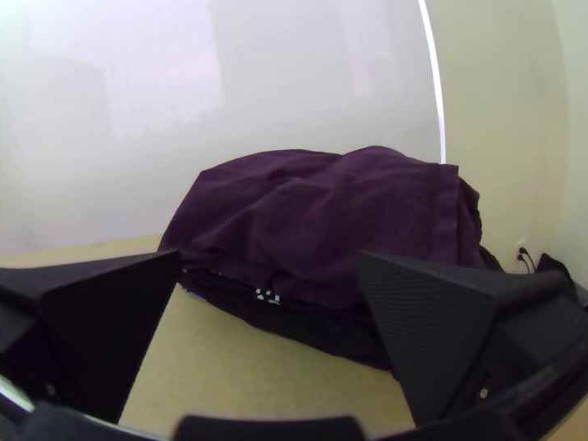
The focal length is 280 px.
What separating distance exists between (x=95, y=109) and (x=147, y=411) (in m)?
0.658

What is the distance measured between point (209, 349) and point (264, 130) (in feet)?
1.634

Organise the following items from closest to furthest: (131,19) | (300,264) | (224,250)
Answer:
(300,264) < (224,250) < (131,19)

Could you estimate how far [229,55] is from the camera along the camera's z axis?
0.536m

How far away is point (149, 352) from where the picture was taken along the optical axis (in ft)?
0.801

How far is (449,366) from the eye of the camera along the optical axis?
5.3 centimetres

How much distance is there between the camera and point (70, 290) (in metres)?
0.045

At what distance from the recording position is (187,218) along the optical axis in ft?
0.878

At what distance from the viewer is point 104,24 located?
0.439 m

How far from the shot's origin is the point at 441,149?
72.7 centimetres

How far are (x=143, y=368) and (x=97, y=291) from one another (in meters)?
0.236

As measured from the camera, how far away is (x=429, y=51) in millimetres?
607

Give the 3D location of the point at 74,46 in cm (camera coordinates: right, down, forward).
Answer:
(-55.2, -42.6, 43.8)

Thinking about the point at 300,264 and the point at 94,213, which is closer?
the point at 300,264

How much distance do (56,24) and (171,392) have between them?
86.5 centimetres

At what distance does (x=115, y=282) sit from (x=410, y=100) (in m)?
0.766

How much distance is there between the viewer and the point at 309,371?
21.9cm

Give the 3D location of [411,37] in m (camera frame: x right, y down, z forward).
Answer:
(0.328, -0.472, 0.585)

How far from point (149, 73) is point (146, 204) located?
0.323m

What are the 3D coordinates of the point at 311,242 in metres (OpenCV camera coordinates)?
(0.012, 0.015, 0.189)

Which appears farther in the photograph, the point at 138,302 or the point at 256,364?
the point at 256,364

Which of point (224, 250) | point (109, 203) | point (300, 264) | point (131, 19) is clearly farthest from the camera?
point (109, 203)

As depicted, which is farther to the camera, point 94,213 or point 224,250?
point 94,213
